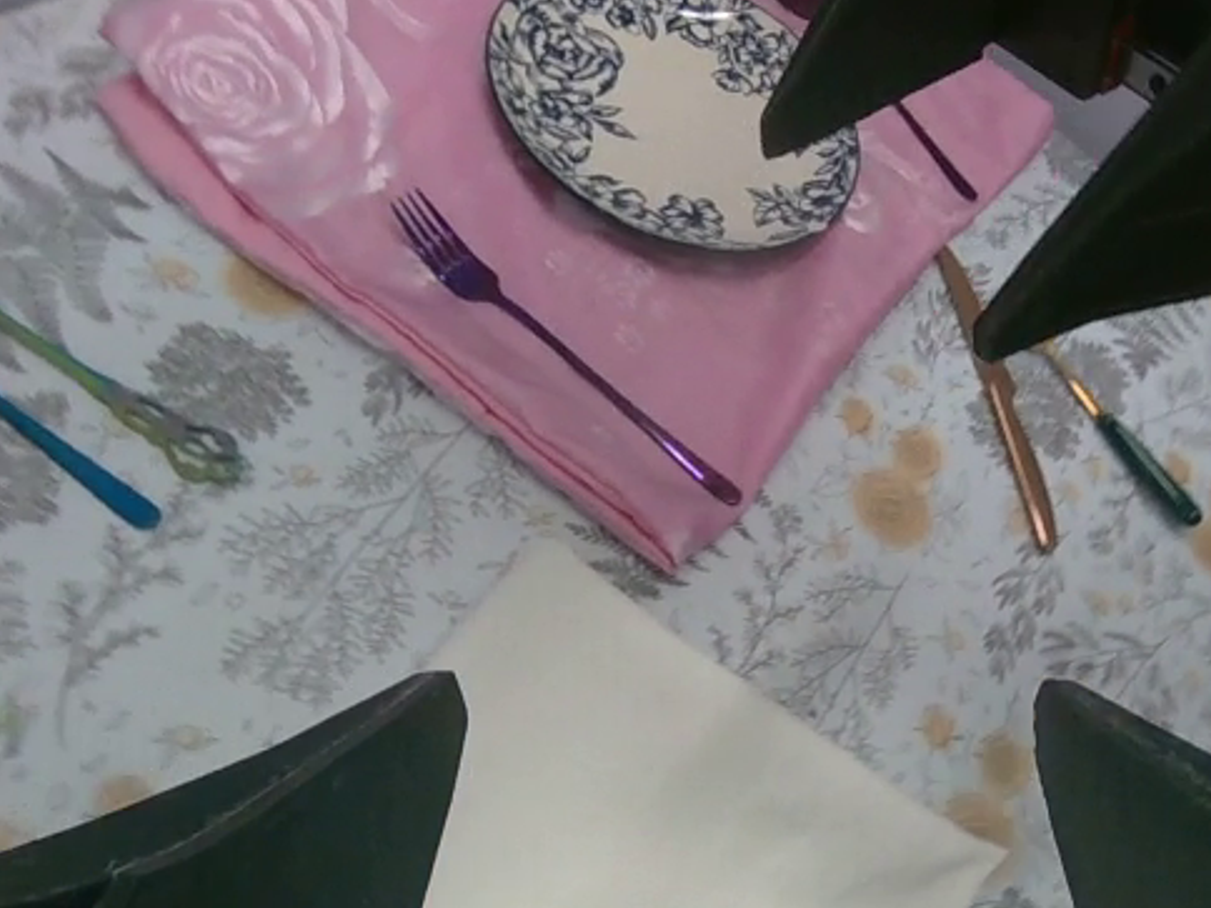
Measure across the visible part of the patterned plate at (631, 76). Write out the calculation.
Real span ≈ 21.5 cm
Opposite edges: (495, 15), (849, 192)
Span in the image = √((849 − 495)² + (192 − 15)²) = 396 px
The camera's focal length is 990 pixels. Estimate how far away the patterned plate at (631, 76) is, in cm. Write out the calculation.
Distance from the camera = focal length × real span ÷ span in the image = 990 × 21.5 ÷ 396 = 53.8 cm
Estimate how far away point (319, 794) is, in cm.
10.2
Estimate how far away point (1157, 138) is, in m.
0.187
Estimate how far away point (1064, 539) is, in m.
0.550
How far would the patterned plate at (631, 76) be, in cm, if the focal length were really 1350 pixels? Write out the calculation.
Distance from the camera = focal length × real span ÷ span in the image = 1350 × 21.5 ÷ 396 = 73.3 cm
